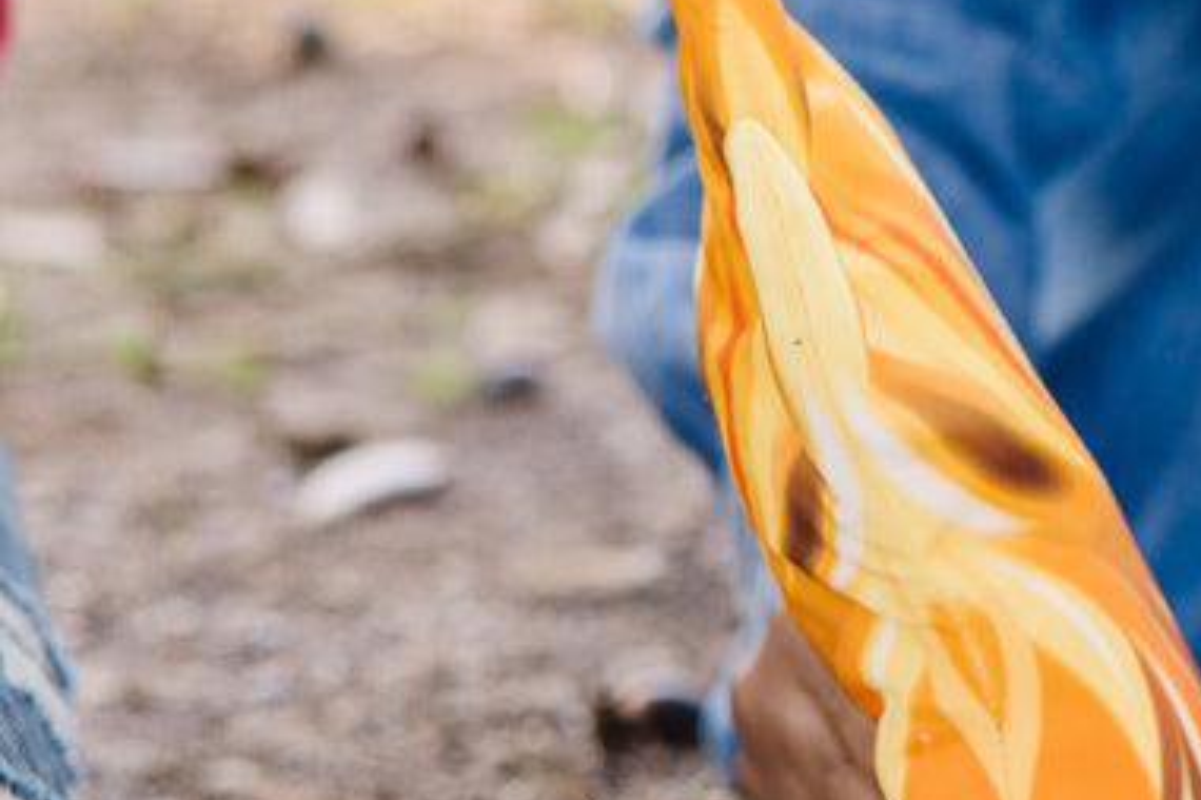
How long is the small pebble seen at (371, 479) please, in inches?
1.8
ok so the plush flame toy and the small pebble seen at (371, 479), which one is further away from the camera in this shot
small pebble
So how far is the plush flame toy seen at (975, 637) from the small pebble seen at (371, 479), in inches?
25.7
